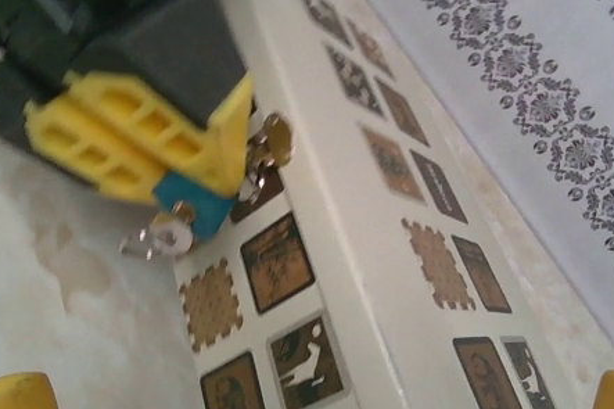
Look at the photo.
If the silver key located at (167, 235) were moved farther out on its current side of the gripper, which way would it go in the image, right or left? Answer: left
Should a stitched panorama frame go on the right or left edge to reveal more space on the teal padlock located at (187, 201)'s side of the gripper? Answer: left
